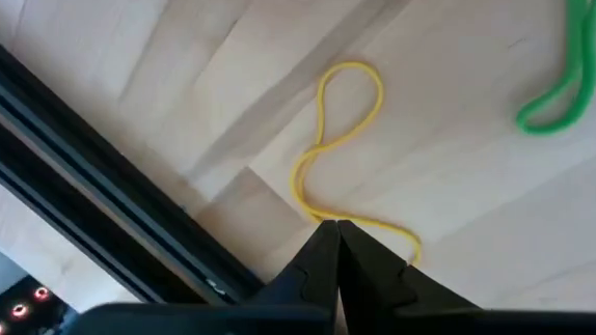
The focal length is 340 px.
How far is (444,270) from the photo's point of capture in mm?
174

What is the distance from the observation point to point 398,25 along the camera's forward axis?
13.2 centimetres

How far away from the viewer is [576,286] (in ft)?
0.519

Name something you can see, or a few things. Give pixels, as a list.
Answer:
- yellow rubber band (347,101)
- green band (567,80)

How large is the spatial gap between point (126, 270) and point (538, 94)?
0.786 feet

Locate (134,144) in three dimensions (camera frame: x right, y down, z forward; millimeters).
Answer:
(-95, -13, 194)

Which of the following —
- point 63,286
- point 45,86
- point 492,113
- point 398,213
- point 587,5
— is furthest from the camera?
point 63,286

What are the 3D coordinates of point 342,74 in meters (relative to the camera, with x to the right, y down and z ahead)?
(0.019, -0.040, 0.145)

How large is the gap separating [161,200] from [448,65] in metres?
0.168

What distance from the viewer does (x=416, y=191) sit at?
160 mm

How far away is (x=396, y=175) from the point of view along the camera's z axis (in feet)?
0.521

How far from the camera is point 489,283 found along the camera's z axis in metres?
0.170

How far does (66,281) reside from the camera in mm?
275

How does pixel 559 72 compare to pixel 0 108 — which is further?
pixel 0 108

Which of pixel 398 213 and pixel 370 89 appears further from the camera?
pixel 398 213

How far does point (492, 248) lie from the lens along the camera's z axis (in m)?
0.161

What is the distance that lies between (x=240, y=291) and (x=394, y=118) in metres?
0.136

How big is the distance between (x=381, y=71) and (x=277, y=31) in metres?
0.047
